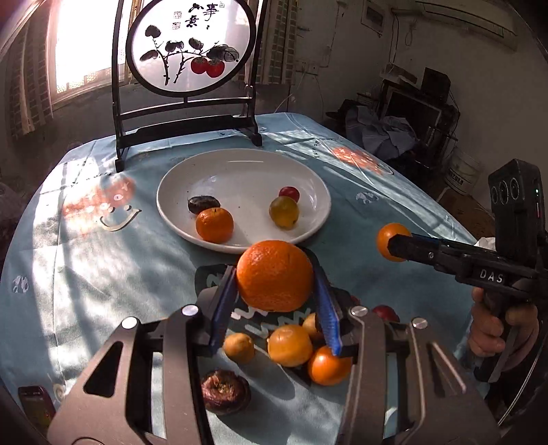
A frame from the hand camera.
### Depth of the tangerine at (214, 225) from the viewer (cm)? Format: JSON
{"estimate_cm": 23.0}

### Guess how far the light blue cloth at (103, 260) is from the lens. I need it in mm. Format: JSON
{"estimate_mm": 198}

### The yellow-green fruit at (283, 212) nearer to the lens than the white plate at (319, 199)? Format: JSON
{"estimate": true}

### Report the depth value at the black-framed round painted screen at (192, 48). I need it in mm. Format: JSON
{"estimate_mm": 335}

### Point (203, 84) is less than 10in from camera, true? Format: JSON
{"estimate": false}

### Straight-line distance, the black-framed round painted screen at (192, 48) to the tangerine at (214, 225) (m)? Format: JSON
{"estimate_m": 0.422}

